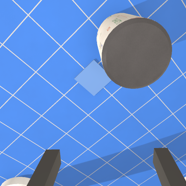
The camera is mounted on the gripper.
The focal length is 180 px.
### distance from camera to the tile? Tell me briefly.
Somewhere near 0.299 meters.

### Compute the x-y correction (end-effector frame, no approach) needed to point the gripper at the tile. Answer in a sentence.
Jog 0.022 meters to the left and 0.028 meters up.

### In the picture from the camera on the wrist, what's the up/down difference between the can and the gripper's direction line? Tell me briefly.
Roughly 0.081 meters up.

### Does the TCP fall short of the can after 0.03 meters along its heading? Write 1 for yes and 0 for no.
1

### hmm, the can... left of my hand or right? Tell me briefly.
My answer: right.

